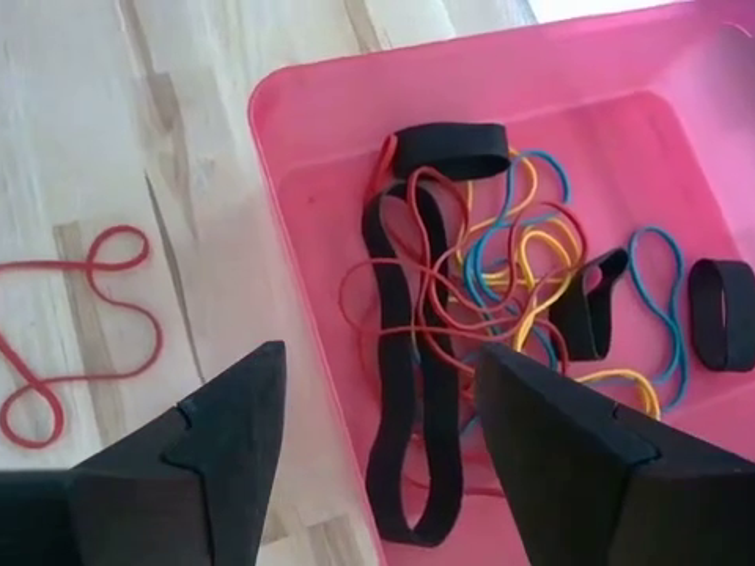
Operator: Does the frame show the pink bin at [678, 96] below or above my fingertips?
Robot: above
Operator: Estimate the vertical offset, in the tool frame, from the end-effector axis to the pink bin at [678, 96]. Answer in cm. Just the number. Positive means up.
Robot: 5.3
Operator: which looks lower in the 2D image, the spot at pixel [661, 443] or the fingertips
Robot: the spot at pixel [661, 443]
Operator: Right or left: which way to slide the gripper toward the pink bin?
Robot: right
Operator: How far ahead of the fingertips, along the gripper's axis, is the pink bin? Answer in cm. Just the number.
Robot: 21.1
